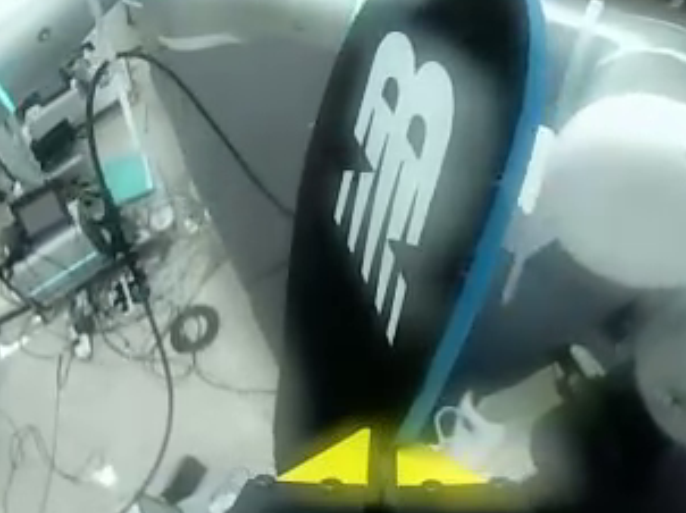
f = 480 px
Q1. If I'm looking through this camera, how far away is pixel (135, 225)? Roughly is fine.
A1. 199 cm

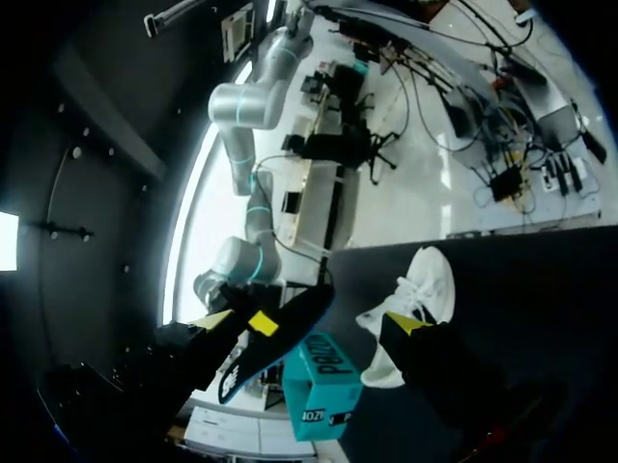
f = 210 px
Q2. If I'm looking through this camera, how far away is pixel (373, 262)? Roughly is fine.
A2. 62 cm

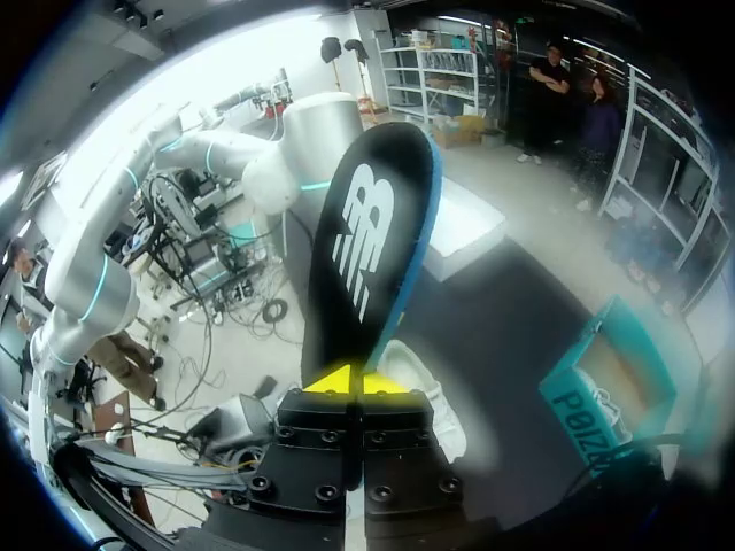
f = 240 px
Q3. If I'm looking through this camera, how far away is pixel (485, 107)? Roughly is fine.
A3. 247 cm

